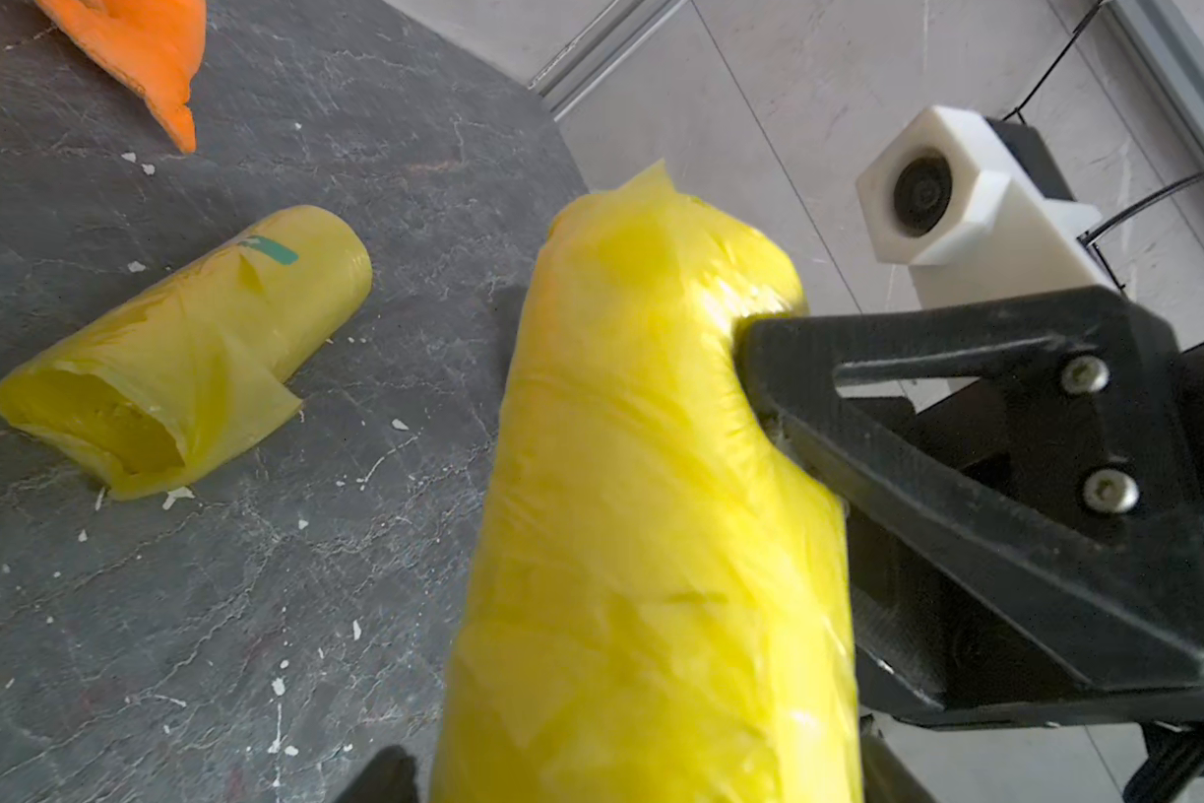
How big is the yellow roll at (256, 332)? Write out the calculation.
Real span ≈ 13.0 cm
Edges: (62, 450), (369, 265)
Span in the image = √((369 − 62)² + (450 − 265)²) = 358 px
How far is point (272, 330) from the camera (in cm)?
23.4
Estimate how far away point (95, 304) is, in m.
0.237
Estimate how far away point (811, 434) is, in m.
0.094
